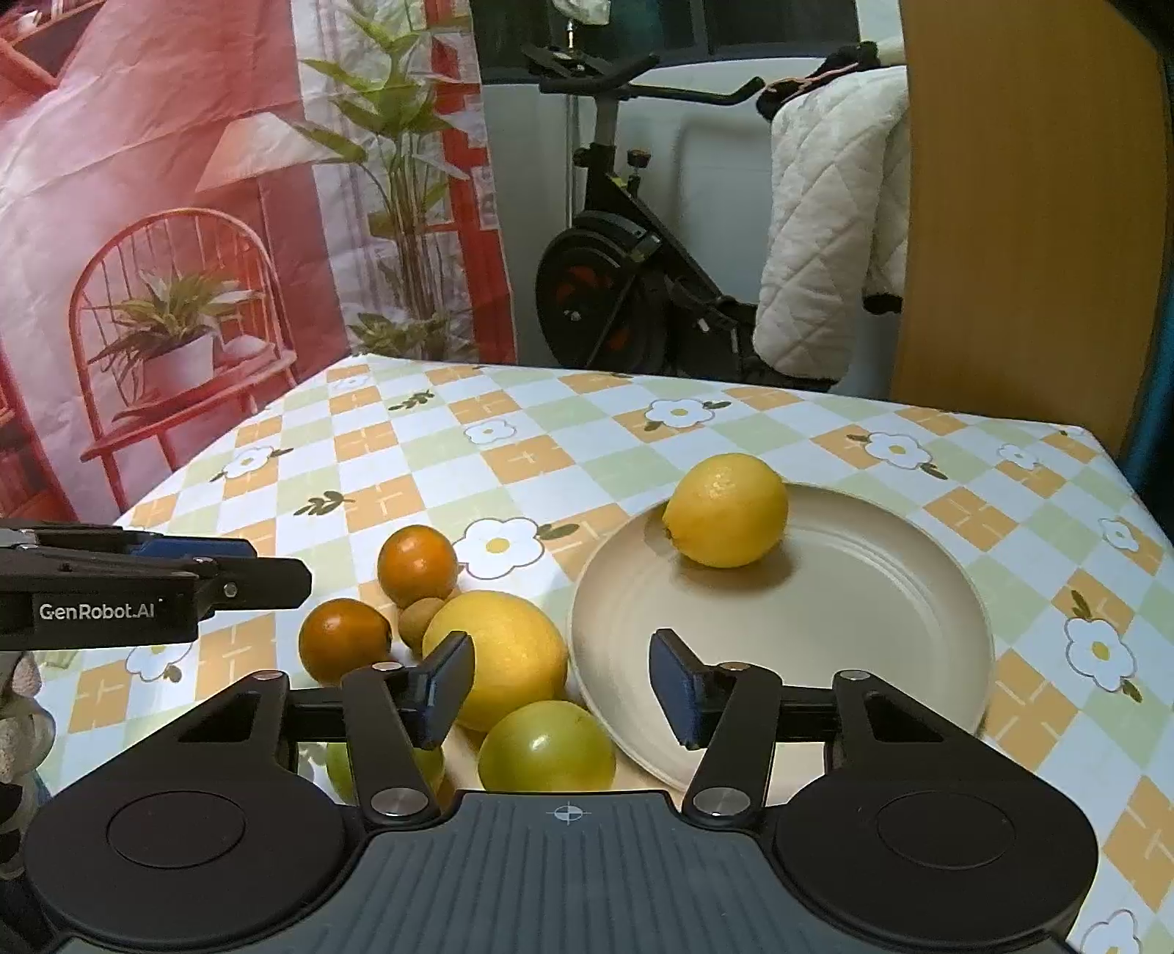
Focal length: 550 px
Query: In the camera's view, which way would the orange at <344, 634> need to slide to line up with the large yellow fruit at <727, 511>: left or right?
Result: right
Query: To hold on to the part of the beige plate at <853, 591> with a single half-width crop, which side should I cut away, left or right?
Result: left
